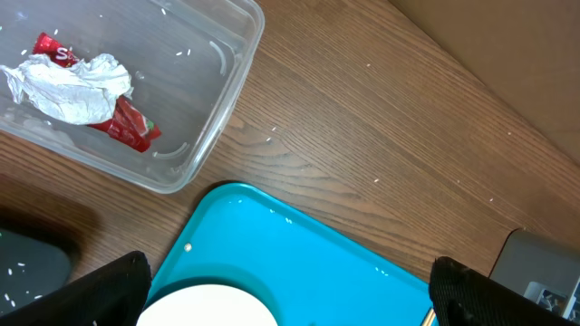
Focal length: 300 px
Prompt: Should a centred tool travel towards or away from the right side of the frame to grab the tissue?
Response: Away from.

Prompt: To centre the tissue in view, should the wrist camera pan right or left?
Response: Left.

